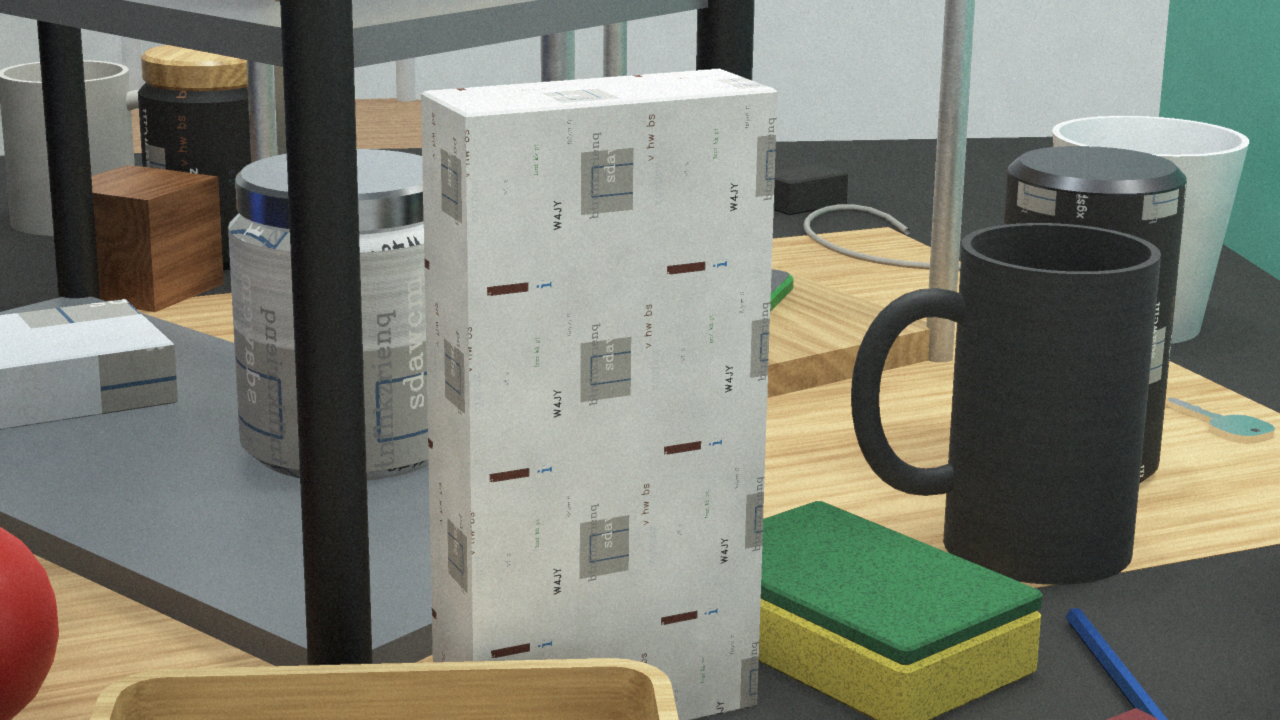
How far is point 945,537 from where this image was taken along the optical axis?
2.425ft

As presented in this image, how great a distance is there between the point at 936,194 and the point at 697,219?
37.3 centimetres

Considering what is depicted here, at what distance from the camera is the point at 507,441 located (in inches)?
22.08

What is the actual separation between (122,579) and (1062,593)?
1.036ft

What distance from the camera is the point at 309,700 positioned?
0.565 meters

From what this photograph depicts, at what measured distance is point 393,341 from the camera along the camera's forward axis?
746 mm

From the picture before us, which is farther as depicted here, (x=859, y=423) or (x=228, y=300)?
(x=228, y=300)

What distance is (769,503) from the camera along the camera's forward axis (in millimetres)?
777

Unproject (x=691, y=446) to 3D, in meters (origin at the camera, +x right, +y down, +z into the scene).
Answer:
(0.015, 0.024, 0.587)

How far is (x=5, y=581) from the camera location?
1.893 ft

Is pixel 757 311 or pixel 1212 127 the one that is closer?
pixel 757 311

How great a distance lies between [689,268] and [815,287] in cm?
43.6

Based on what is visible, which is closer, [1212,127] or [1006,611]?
[1006,611]

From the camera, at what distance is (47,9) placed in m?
0.644

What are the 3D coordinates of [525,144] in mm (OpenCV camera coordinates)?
(-30, -56, 538)

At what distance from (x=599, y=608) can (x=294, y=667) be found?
0.087 m

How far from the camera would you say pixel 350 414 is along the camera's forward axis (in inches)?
23.26

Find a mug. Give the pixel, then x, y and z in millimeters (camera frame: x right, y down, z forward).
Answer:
[1032,399], at (131, 13, 692)
